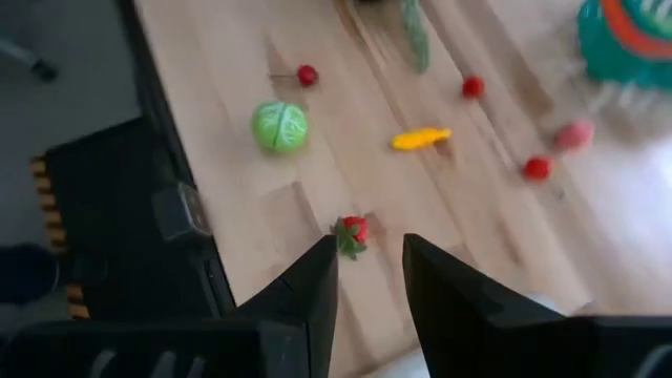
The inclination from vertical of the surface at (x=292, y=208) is 90 deg.
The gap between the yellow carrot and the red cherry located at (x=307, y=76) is 10.4cm.
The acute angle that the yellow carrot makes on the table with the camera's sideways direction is 19 deg.
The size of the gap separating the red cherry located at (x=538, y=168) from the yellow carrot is 8.3cm.
